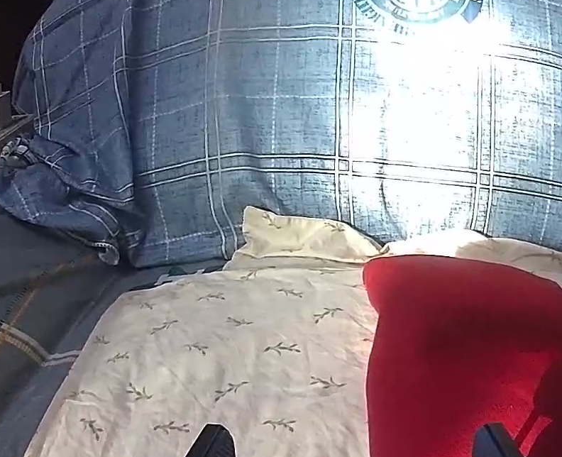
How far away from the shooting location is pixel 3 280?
15.28 inches

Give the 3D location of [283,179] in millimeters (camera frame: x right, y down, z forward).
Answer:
(2, -55, 488)

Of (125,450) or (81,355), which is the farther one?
(81,355)

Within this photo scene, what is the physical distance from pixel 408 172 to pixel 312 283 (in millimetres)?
161

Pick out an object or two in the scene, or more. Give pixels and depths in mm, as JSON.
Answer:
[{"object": "red garment", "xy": [497, 399], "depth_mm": 186}, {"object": "cream pillow", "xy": [234, 371], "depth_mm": 311}, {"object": "big blue checked pillow", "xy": [419, 116], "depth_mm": 446}]

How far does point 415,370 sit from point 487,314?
5.6 cm

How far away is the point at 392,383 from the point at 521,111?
0.358m

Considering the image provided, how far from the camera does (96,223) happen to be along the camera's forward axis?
1.621 ft

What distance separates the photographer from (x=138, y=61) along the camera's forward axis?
529 millimetres

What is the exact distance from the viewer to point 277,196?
0.494 meters

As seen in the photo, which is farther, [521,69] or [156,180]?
[156,180]

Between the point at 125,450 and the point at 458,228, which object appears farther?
the point at 458,228

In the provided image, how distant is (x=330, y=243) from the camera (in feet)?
1.539

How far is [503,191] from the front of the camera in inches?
16.82

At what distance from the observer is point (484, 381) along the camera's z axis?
7.73 inches

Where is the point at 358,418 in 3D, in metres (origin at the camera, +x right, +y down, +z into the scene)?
(0.048, 0.120, 0.256)

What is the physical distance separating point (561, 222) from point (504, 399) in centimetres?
32.0

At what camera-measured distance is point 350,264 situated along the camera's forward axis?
1.474 feet
